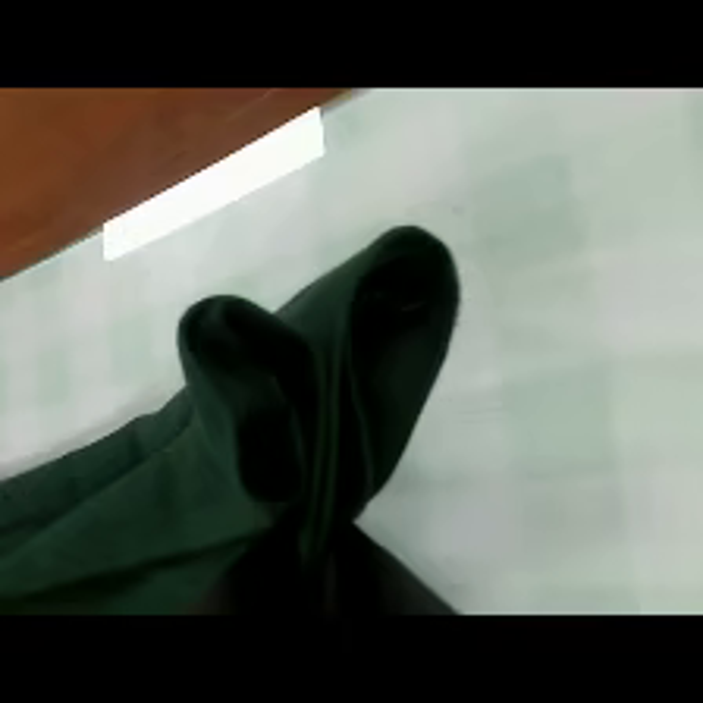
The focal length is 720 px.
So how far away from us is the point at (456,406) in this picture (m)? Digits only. 0.285
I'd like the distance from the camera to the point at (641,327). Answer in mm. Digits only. 242
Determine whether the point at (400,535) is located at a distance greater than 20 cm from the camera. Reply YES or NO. YES
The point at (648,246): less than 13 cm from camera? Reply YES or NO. NO
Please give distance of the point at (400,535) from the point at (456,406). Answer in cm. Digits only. 5.9
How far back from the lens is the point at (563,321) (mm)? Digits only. 259
